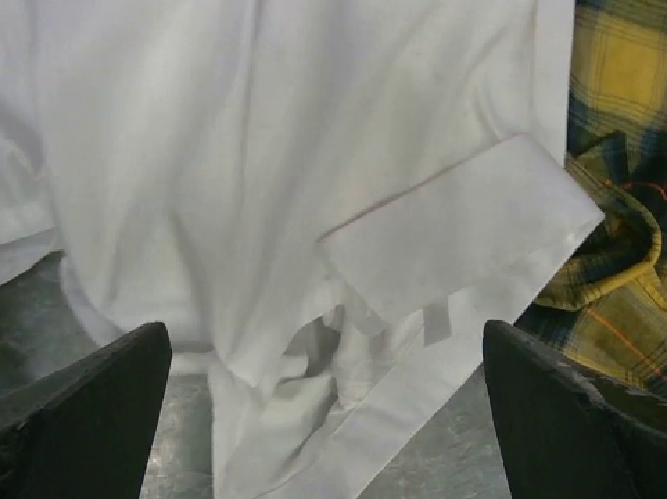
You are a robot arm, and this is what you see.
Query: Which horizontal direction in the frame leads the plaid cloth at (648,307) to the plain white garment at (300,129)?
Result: left
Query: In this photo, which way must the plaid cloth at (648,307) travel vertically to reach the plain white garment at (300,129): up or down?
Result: up
